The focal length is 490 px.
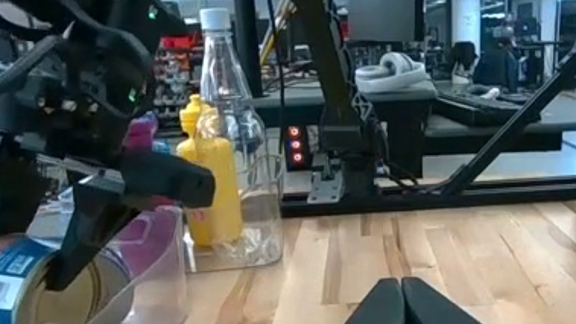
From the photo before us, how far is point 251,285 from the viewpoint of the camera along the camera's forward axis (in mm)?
552

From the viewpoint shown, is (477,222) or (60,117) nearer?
(60,117)

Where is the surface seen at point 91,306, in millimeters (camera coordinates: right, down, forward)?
(-157, 118, 414)

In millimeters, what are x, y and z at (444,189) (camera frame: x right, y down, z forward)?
(243, 42, 739)

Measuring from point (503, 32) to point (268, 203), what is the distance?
13.669 ft

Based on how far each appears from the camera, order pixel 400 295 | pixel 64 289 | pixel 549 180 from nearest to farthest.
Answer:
pixel 400 295 → pixel 64 289 → pixel 549 180

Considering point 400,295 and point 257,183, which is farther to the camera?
point 257,183

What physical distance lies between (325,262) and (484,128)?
2.008 feet

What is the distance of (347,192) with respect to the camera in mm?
773

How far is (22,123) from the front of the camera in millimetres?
324

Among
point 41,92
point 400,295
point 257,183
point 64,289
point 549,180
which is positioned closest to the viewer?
point 400,295

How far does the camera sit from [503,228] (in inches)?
24.63

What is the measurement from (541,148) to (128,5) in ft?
2.969

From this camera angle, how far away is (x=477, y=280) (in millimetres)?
496

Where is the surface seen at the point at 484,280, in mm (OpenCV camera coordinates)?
(209, 126, 494)

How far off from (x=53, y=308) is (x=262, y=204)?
0.321 meters

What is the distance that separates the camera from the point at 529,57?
4.057 meters

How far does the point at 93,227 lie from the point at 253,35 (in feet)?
2.873

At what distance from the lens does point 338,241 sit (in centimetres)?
65.2

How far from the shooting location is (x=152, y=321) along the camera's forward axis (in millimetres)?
496

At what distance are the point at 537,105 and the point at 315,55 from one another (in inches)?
13.12

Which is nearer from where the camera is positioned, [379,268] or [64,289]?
[64,289]

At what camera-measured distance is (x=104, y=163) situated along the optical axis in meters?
0.342
